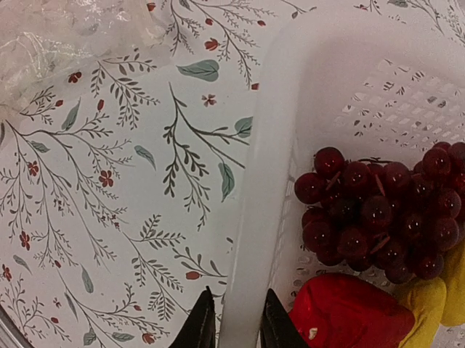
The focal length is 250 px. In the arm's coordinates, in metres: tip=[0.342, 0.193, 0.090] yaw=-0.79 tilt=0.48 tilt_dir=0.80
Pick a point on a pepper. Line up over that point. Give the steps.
Pepper: pixel (339, 311)
Spot straight below the gripper: (236, 298)
Offset right in the image ≈ 0.060 m
Offset up in the image ≈ -0.029 m
Image right, in the arm's axes = (cos(yaw), sin(yaw)) = (cos(-0.79), sin(-0.79)) = (0.704, -0.710)
Image up, in the arm's axes = (-sin(yaw), cos(yaw)) = (0.710, 0.704)
Move = offset right × image right + offset up × image up = 0.060 × (0.704, -0.710) + (-0.029) × (0.710, 0.704) = (0.022, -0.063) m
New position = tip + move = (0.342, 0.193) + (0.022, -0.063) = (0.364, 0.130) m
Length of the move = √(0.022² + (-0.063)²) = 0.067 m
Lined up before the move (within 0.02 m)? 0.067 ≥ 0.02, so no
